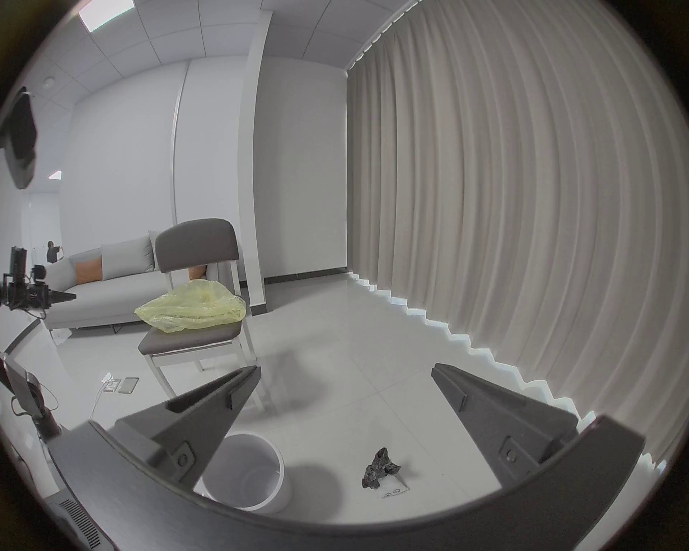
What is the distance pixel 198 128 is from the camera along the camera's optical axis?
4.555ft

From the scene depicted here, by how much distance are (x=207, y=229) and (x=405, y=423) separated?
3.873 feet

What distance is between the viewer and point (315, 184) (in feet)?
6.95

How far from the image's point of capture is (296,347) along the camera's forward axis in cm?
111.6

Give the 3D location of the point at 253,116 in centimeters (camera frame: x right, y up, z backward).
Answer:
(-69.7, 121.5, -106.7)

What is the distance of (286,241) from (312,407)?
6.024ft

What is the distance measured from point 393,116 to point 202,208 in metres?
2.17

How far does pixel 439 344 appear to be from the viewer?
1084 mm

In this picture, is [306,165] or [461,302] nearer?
[461,302]

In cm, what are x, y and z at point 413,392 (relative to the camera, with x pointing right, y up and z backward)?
(32.9, -55.1, -75.7)

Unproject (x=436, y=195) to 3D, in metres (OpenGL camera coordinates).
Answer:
(0.663, 0.577, -1.198)

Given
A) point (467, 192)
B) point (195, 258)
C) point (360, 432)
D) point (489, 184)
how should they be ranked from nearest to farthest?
point (360, 432), point (195, 258), point (489, 184), point (467, 192)

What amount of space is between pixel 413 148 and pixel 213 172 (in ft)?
6.64

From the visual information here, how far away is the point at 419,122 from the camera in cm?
107.9

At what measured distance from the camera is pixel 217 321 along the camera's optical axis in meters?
0.54

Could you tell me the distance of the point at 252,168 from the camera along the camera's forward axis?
119.1 centimetres

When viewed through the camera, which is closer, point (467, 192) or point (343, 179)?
point (467, 192)

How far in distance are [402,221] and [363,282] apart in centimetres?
96.6

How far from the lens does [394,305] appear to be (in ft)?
5.44

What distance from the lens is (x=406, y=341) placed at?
44.92 inches

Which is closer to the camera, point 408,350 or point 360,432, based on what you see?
point 360,432

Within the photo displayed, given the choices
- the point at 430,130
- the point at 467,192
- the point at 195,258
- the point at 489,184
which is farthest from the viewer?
the point at 430,130

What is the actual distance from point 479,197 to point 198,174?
8.345ft
